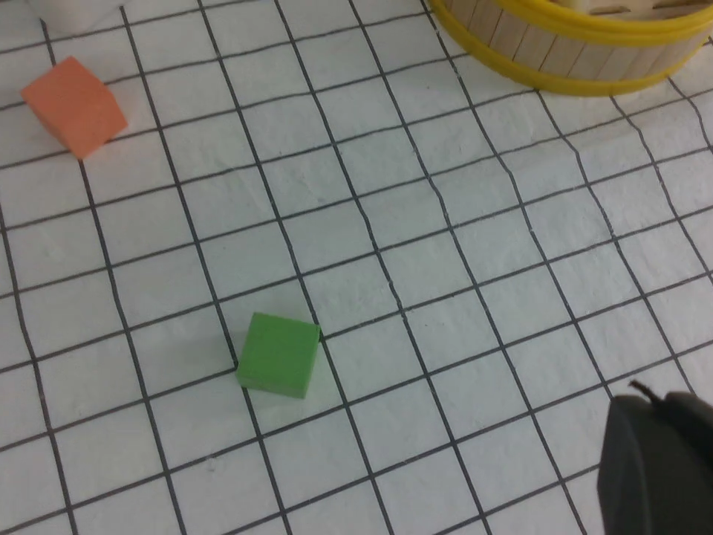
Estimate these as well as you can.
what depth is the surface at (324, 291) at
(Unit: cm) -> 39.5 cm
How far away does the surface at (99, 425) sit from the point where this was shot? (Unit: cm) -> 35.9 cm
The surface at (180, 423) is how far from the camera? (Unit: cm) -> 36.2 cm
